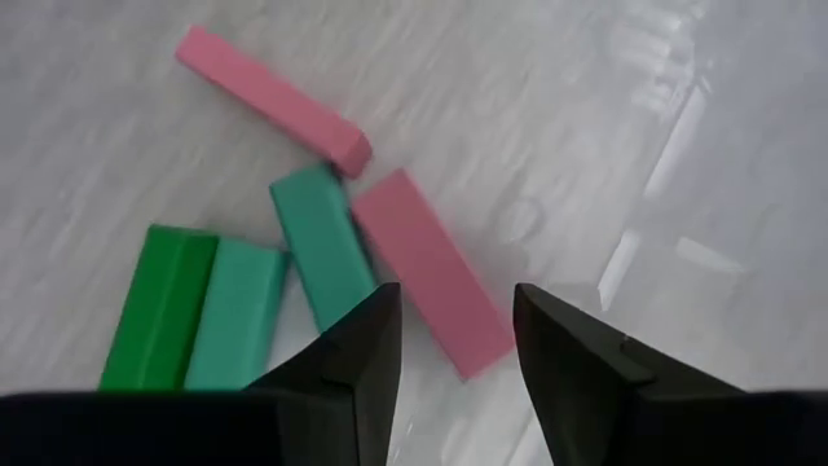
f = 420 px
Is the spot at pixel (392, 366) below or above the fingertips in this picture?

Below

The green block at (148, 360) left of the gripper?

Yes

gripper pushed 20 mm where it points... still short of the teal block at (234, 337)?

Yes

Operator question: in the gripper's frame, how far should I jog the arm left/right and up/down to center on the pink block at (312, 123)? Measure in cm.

left: 4.6, then up: 4.1

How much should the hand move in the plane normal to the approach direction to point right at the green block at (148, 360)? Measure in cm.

left: 10.1, then down: 3.5

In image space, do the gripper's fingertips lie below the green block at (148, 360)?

No

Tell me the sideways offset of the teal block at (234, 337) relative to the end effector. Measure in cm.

left: 7.5

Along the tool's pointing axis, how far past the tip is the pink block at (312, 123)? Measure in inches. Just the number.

2.1

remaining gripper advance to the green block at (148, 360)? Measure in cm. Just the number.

2.3

